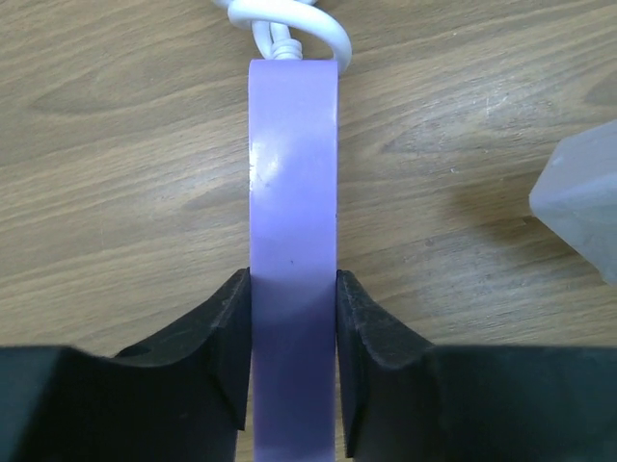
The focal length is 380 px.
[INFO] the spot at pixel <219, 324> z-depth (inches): 4
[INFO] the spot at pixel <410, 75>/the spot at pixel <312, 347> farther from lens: spot at pixel <410, 75>
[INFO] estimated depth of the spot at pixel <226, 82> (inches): 7
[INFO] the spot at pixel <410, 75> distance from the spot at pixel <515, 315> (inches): 5
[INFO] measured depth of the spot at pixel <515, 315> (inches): 7
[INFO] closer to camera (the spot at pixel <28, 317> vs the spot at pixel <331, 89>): spot at pixel <331, 89>
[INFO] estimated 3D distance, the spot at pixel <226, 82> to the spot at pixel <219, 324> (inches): 5
